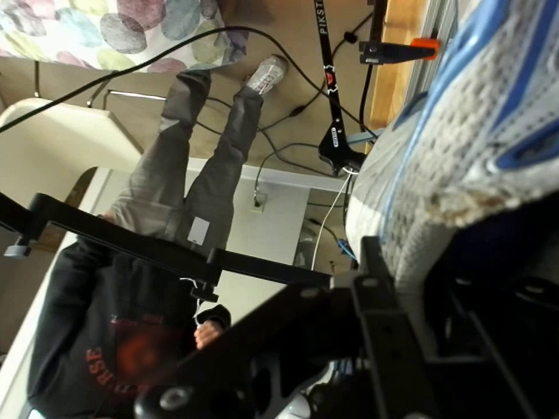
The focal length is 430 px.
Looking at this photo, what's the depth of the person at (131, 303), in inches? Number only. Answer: 52.1
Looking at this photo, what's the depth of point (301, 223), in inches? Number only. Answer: 104.3
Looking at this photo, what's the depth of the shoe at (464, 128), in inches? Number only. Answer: 4.0
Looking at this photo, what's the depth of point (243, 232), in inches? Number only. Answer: 102.1
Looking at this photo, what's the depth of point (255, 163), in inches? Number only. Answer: 101.6
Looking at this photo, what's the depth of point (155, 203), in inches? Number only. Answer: 56.9
